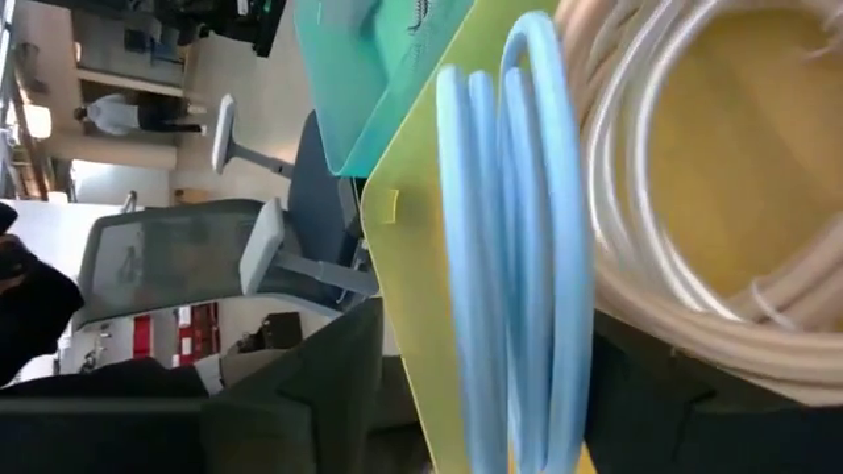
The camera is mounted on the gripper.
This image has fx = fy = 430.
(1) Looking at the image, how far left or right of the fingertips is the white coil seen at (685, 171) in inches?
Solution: 3 in right.
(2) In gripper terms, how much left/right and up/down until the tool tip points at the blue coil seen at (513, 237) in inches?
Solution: 0 in right; 1 in up.
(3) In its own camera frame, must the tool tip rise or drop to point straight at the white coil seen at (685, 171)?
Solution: Up.
